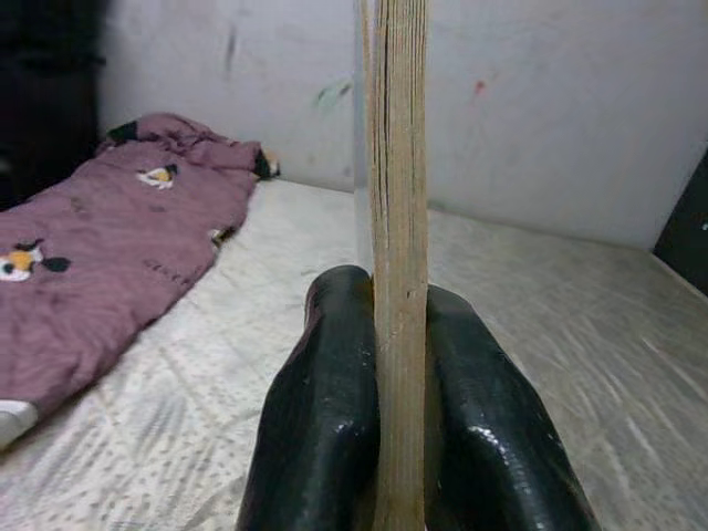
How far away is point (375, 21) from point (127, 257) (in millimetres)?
868

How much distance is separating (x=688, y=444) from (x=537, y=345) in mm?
268

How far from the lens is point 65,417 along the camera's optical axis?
1.781 feet

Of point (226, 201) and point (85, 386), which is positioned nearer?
point (85, 386)

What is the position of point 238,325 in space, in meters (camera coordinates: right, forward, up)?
(-0.198, 0.753, -0.105)

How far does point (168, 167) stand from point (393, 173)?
1243mm

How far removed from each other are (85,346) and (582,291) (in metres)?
1.060

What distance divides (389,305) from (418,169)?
2.3cm

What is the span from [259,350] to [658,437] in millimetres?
645

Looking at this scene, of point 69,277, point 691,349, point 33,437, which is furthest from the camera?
point 691,349

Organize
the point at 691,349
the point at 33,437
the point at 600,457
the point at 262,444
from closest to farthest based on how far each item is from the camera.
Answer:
the point at 262,444, the point at 33,437, the point at 600,457, the point at 691,349

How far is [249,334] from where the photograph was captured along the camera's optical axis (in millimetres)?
738

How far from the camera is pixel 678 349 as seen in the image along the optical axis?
94.6cm

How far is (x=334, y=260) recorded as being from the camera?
1.014m

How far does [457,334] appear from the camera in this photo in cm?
6.9

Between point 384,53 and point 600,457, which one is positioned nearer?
point 384,53

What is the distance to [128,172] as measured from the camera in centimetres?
112.9

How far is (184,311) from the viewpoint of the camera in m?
0.764

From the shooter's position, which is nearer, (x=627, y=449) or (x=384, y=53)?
(x=384, y=53)

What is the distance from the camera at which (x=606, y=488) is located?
1.943ft

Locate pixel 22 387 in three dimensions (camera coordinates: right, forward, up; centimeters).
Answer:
(-39.0, 52.3, -14.6)

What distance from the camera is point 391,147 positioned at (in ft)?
0.243

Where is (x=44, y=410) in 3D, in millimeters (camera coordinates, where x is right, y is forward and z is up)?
(-355, 510, -169)
